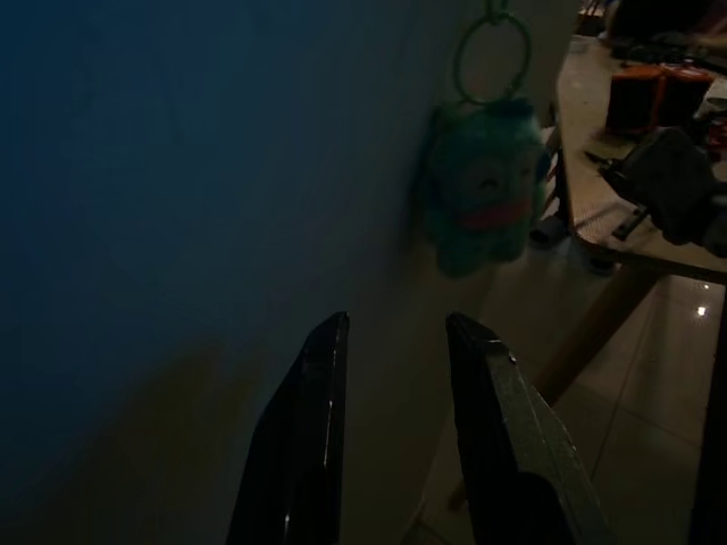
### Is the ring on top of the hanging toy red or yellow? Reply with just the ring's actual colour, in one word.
Green

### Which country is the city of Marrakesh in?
Marrakesh is in Morocco.

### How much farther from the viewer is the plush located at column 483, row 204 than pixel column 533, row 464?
19.4 centimeters

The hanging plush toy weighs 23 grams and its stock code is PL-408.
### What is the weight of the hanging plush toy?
The hanging plush toy weighs 23 grams.

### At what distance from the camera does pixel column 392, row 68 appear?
19.4 centimeters

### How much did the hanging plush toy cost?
I can't tell what the plush toy cost just from looking at it.

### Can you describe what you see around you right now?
I'm in a dimly lit room, with my two dark gripper fingers pointing towards a pale wall tinted by bluish light. A small plush toy hangs in front of the wall from a ring. To the right is a table with assorted items on it, above a tiled floor.

